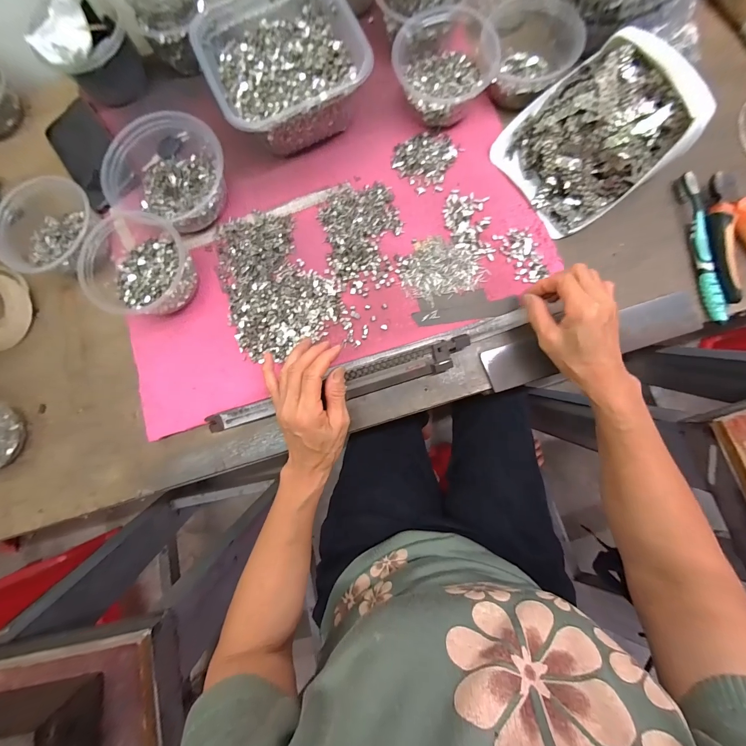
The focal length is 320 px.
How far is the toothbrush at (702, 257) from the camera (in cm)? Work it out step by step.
Edge pixels: (684, 174), (719, 324)
Real size across the view ≈ 18.1 cm
Size in the image = √((719 - 684)² + (324 - 174)²) = 154 px
Distance = focal length · real size / size in the image = 320 · 18.1 / 154 = 37.6 cm
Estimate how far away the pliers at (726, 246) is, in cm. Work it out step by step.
Edge pixels: (722, 171), (728, 304)
Real size across the view ≈ 15.4 cm
Size in the image = √((728 - 722)² + (304 - 171)²) = 133 px
Distance = focal length · real size / size in the image = 320 · 15.4 / 133 = 37.1 cm
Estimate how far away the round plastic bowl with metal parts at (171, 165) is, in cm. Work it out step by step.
Edge pixels: (100, 172), (224, 172)
Real size across the view ≈ 15.0 cm
Size in the image = 224 - 100 = 124 px
Distance = focal length · real size / size in the image = 320 · 15.0 / 124 = 38.7 cm
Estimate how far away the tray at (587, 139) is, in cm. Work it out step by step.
Edge pixels: (523, 196), (690, 63)
Real size across the view ≈ 23.8 cm
Size in the image = √((690 - 523)² + (196 - 63)²) = 213 px
Distance = focal length · real size / size in the image = 320 · 23.8 / 213 = 35.8 cm
